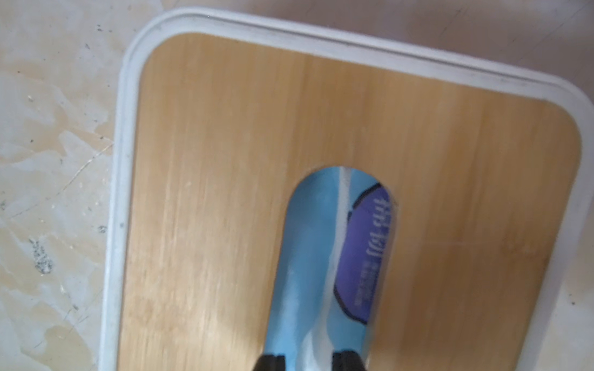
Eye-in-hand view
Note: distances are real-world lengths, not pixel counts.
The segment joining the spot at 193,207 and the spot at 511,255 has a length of 3.4 inches.
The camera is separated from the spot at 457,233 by 3.8 inches.
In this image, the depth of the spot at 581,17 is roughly 5.4 inches.
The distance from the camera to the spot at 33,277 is 6.8 inches.
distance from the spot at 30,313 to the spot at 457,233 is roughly 7.6 inches
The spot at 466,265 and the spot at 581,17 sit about 4.3 inches from each other.
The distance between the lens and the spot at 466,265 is 3.9 inches.
